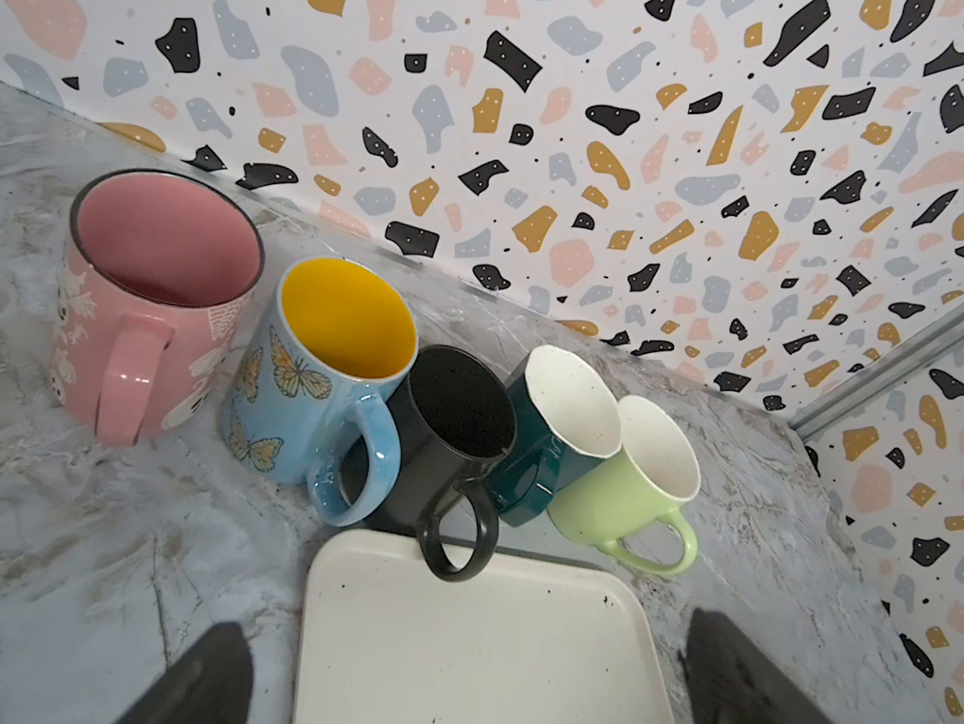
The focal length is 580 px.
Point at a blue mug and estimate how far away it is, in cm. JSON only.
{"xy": [336, 338], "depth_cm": 36.7}
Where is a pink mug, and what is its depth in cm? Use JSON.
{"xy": [164, 253], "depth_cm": 32.2}
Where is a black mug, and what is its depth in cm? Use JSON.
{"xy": [449, 403], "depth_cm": 39.7}
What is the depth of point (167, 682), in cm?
7.9
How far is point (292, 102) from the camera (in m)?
0.49
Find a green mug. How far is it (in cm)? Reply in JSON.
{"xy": [638, 488], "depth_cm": 40.6}
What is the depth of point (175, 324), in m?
0.27
